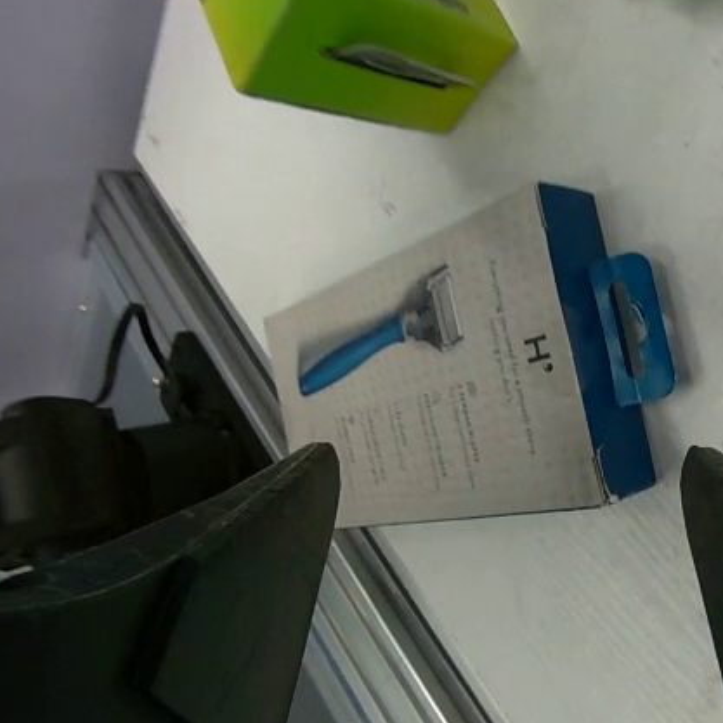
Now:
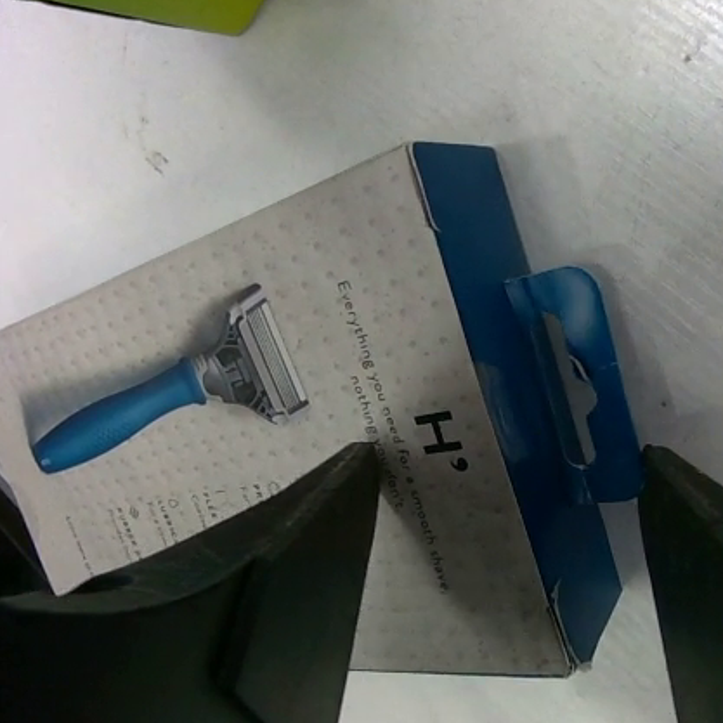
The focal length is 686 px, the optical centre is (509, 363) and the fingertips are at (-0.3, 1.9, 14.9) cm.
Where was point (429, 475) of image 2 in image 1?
[529, 377]
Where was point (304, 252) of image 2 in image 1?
[473, 244]
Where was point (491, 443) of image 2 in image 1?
[568, 353]
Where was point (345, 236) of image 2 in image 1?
[497, 234]
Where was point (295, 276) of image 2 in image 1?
[467, 259]
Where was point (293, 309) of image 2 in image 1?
[462, 278]
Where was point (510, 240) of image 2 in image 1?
[594, 245]
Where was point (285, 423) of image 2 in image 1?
[448, 352]
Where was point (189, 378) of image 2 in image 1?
[398, 326]
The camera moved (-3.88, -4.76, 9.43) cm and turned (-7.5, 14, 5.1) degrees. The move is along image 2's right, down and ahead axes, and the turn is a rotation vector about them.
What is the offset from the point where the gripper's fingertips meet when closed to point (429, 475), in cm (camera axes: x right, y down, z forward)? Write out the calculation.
In image 1: (529, 377)
Lens distortion: small
With the camera's turn undone = (529, 377) rotated by (7.5, -14, -5.1) degrees = (356, 292)
Disparity in y = 292 − 475 = -183 px
Pixels from centre = 292 − 363 = -71 px
Depth = (focal length × move down − pixels from centre × move ahead) ÷ disparity = (686 × (-4.76) − (-71) × 9.43) ÷ (-183) = (-3265.36 − (-669.53)) ÷ (-183) = -2595.83 ÷ (-183) = 14.2 cm
Right of the camera = (x − centre x) × depth ÷ focal length = (429 − 509) × 14.2 ÷ 686 = -1.7 cm
Down from the camera = (y − centre y) × depth ÷ focal length = (475 − 363) × 14.2 ÷ 686 = 2.3 cm
From the fingertips = (right, down, depth) − fingertips = (-1.7, 2.3, 14.2) − (-0.3, 1.9, 14.9) = (-1.4, 0.4, -0.7) cm
If I closed now, would that point be between the fingertips? yes
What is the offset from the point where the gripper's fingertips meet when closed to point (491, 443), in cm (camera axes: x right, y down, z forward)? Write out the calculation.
In image 1: (568, 353)
Lens distortion: small
With the camera's turn undone = (568, 353) rotated by (7.5, -14, -5.1) degrees = (394, 264)
Disparity in y = 264 − 443 = -179 px
Pixels from centre = 264 − 363 = -99 px
Depth = (focal length × move down − pixels from centre × move ahead) ÷ disparity = (686 × (-4.76) − (-99) × 9.43) ÷ (-179) = (-3265.36 − (-933.57)) ÷ (-179) = -2331.79 ÷ (-179) = 13.0 cm
Right of the camera = (x − centre x) × depth ÷ focal length = (491 − 509) × 13.0 ÷ 686 = -0.3 cm
Down from the camera = (y − centre y) × depth ÷ focal length = (443 − 363) × 13.0 ÷ 686 = 1.5 cm
From the fingertips = (right, down, depth) − fingertips = (-0.3, 1.5, 13.0) − (-0.3, 1.9, 14.9) = (0.0, -0.4, -1.9) cm
If I closed now, would that point be between the fingertips? maybe
